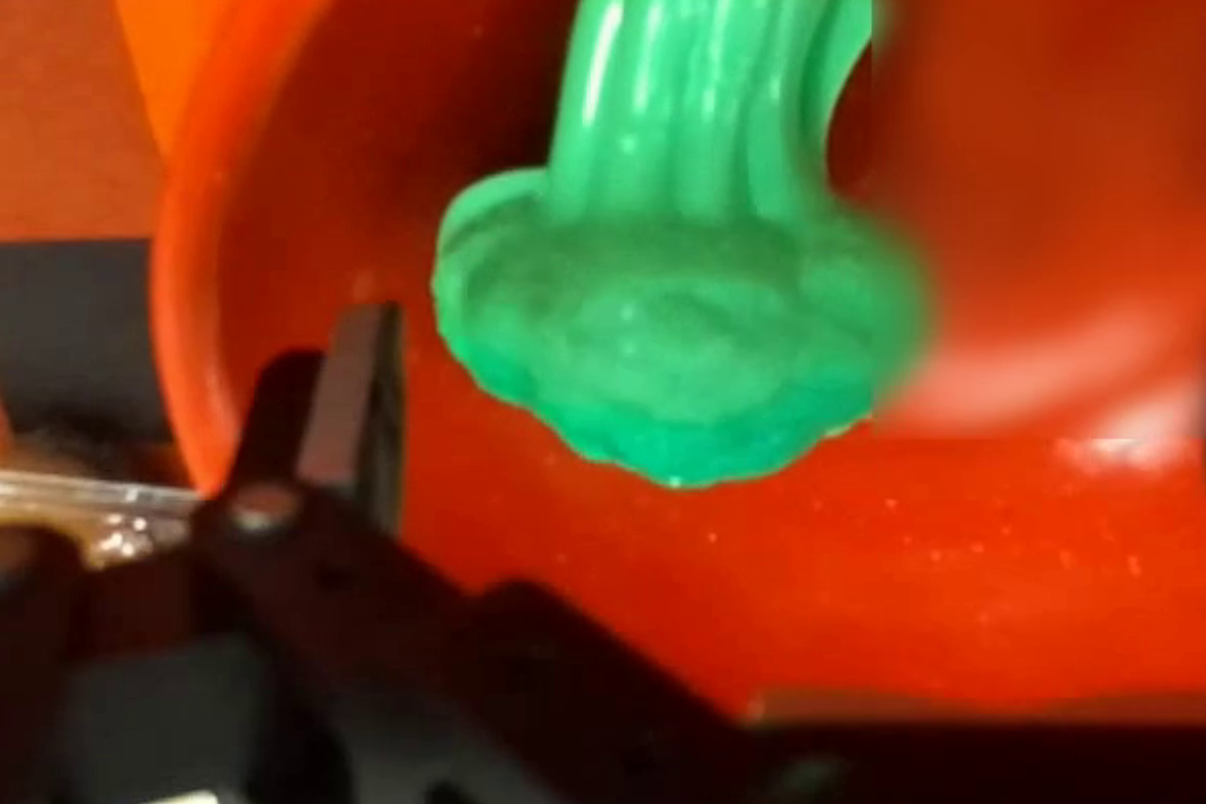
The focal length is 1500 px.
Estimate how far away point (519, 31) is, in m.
0.180
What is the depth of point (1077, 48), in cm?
17.8
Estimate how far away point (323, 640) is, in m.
0.101
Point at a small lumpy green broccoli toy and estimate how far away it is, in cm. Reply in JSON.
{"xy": [675, 304], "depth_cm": 15.1}
